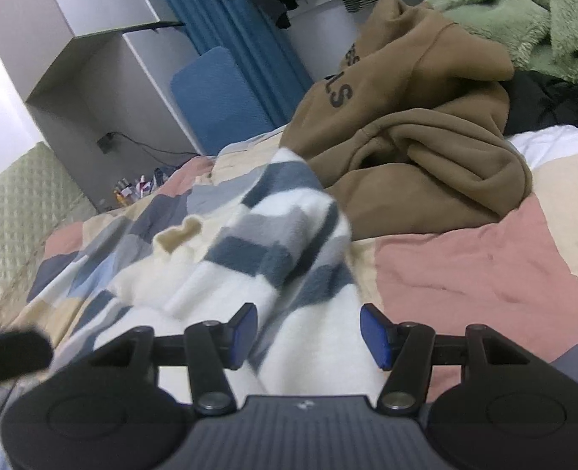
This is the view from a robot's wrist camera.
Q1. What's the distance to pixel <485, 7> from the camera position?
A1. Around 0.327 meters

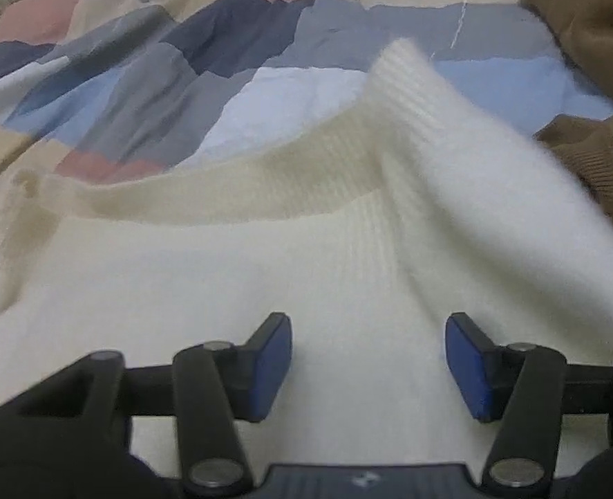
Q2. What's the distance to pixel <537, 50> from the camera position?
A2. Around 0.352 meters

